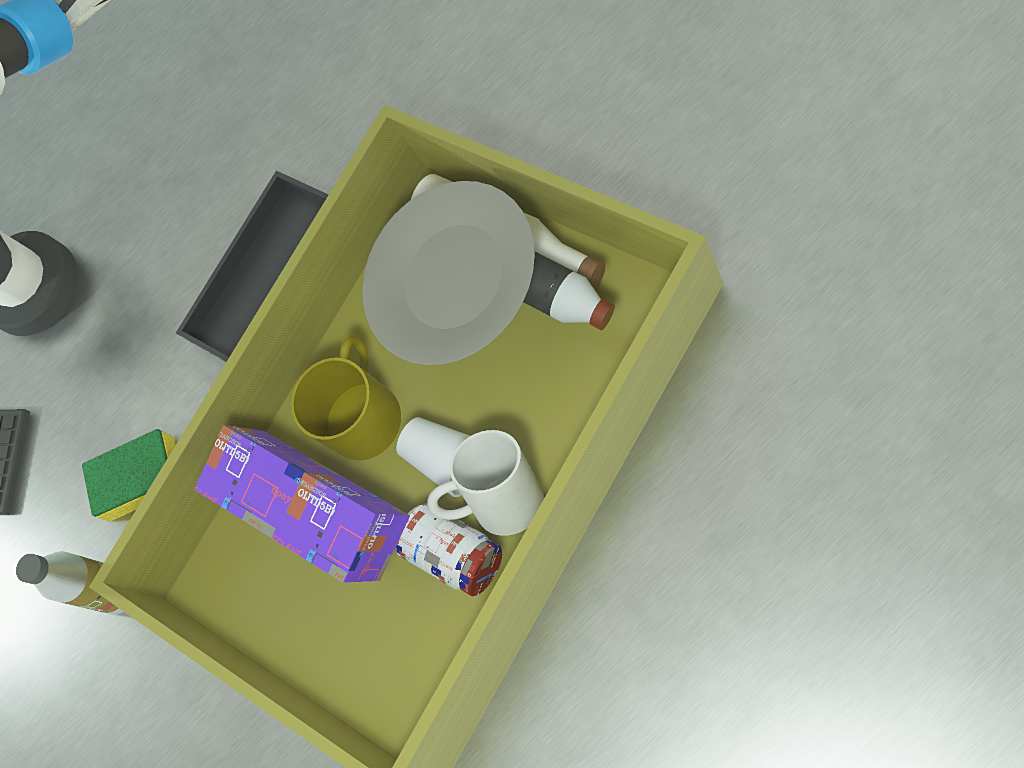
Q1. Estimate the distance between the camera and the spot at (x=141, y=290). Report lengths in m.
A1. About 1.53 m

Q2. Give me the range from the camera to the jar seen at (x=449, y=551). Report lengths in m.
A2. About 1.24 m

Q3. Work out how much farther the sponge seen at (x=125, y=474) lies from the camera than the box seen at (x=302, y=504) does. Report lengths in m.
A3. About 0.19 m

